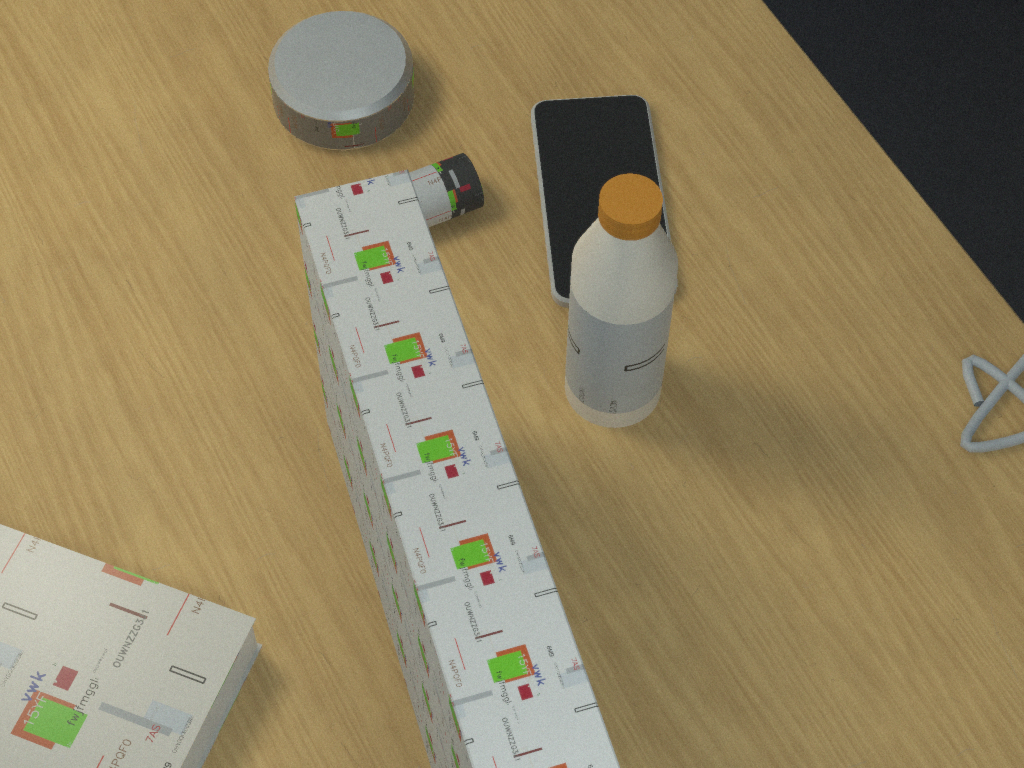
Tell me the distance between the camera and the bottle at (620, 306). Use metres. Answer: 0.935 m
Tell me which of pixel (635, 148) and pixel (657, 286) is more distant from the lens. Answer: pixel (635, 148)
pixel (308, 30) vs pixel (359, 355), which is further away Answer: pixel (308, 30)
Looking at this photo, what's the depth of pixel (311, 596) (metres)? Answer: 0.979 m
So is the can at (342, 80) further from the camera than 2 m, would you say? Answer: no
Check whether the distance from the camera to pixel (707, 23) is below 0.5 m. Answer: no
